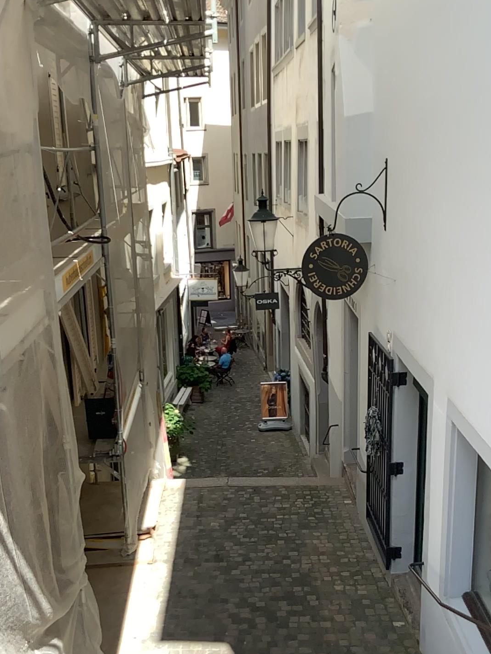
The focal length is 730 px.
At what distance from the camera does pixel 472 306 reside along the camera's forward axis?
3.94m

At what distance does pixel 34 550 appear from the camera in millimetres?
3442

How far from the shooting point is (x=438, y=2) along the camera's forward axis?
4411 millimetres

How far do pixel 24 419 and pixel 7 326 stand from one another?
0.49 m

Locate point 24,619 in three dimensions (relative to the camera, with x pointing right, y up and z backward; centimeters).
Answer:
(-97, -129, -321)

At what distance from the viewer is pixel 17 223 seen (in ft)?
11.6

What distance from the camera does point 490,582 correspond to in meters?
4.27

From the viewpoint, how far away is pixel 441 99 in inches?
174

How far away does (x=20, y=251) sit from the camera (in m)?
3.58

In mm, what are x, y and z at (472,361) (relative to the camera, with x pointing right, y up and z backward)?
(1247, -188, -3971)

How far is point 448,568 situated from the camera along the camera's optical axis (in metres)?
4.76

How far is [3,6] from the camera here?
2.95 m

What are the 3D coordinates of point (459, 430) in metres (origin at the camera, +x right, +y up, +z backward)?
(1.31, -0.63, -4.43)
